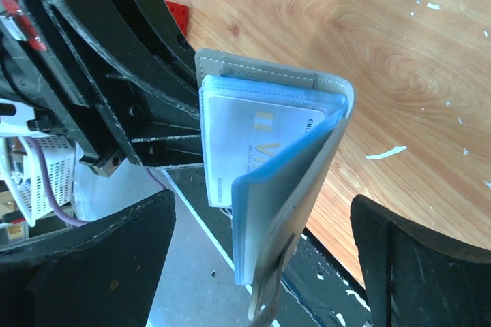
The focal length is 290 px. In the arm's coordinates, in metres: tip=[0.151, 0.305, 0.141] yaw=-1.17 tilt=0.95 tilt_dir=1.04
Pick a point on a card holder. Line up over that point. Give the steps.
Card holder: at (219, 64)
Where the gripper would land: (365, 164)
Gap right in the image: about -0.014 m
Gap up in the image: about 0.065 m
Image right, in the arm's axes = (cos(yaw), sin(yaw)) = (cos(-1.17), sin(-1.17)) = (0.390, -0.921)
Image up, in the arm's axes = (-sin(yaw), cos(yaw)) = (0.921, 0.390)
Move = gap right * image right + gap up * image up = -0.014 * (0.390, -0.921) + 0.065 * (0.921, 0.390) = (0.054, 0.038) m
New position = tip + move = (0.151, 0.305) + (0.054, 0.038) = (0.205, 0.343) m
Distance to move = sqrt(0.054^2 + 0.038^2) = 0.066 m
Lined up before the move (within 0.02 m)? 0.066 >= 0.02, so no
